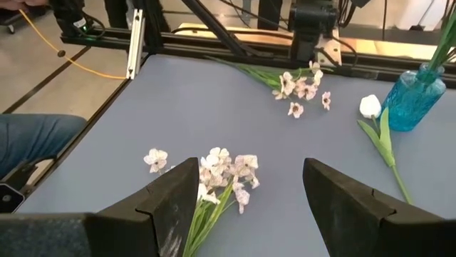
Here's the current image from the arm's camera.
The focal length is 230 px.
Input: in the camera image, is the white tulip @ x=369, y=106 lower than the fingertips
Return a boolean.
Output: False
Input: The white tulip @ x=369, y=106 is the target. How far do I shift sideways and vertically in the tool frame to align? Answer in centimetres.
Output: Right by 23.3 cm, down by 4.8 cm
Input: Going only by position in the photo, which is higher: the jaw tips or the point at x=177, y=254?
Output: The jaw tips
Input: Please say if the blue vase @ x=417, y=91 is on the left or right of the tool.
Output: Right
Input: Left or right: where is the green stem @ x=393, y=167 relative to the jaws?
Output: Right
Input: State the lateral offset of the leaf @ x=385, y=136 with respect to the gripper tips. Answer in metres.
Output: Right by 0.235 m
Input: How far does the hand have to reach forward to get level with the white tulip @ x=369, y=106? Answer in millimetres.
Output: 297 mm
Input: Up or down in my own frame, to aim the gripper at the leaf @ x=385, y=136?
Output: Down
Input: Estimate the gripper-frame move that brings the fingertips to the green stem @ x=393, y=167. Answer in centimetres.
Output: Right by 23.5 cm, down by 11.9 cm, forward by 20.7 cm
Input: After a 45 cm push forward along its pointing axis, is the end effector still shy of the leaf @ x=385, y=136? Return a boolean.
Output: False
